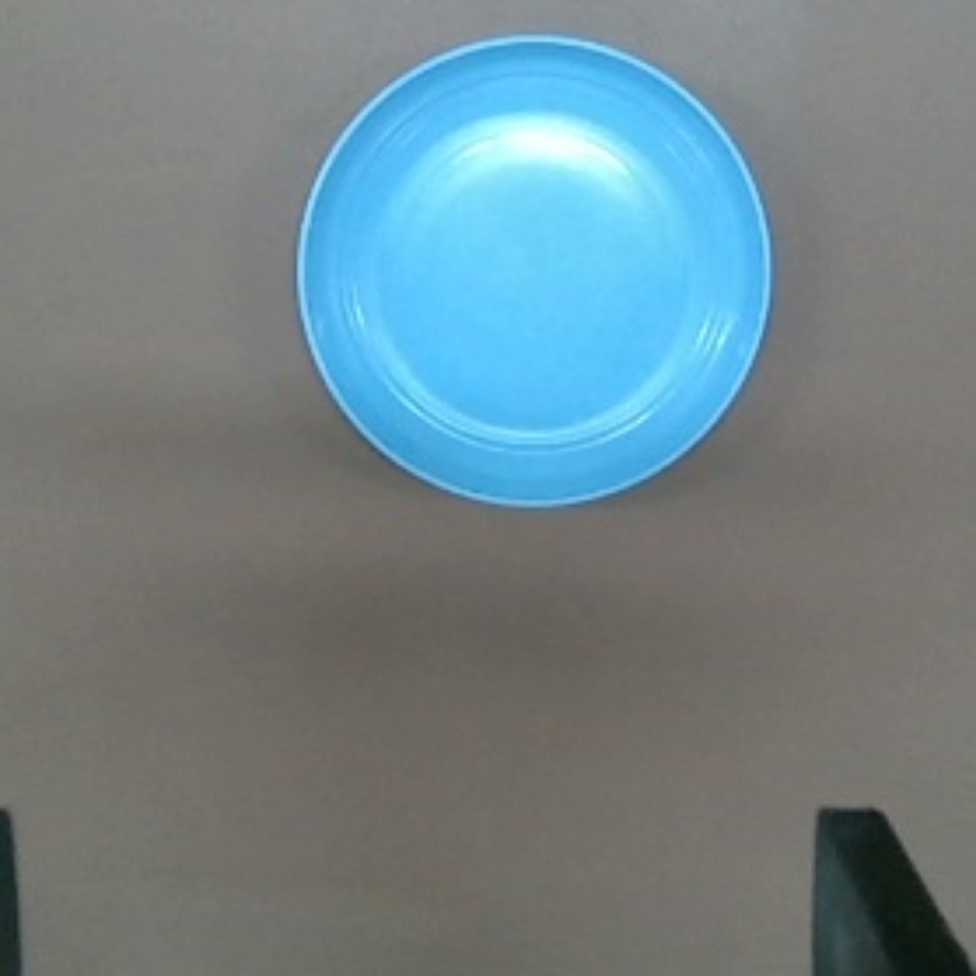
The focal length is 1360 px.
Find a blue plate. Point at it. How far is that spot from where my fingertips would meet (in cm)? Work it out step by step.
Where the fingertips would meet: pixel (419, 839), depth ≈ 16.4 cm
Blue plate: pixel (536, 250), depth ≈ 57.9 cm
Forward = object depth - fingertip depth = 57.9 - 16.4 = 41.5 cm
Right of the fingertips ≈ 2.4 cm
Down from the fingertips ≈ -9.5 cm
Total distance = sqrt(forward^2 + right^2 + down^2) = sqrt(41.5^2 + 2.4^2 + (-9.5)^2) = 42.6 cm
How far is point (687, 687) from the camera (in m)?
0.614
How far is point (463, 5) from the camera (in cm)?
57.3
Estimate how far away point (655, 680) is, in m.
0.614
